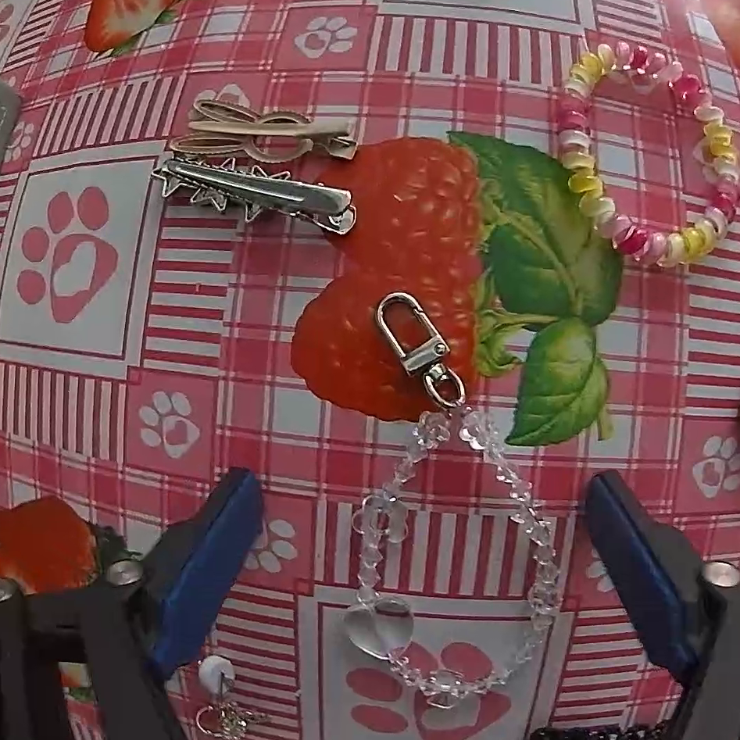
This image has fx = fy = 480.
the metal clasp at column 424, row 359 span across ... 1.2 cm
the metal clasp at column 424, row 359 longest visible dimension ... 3.3 cm
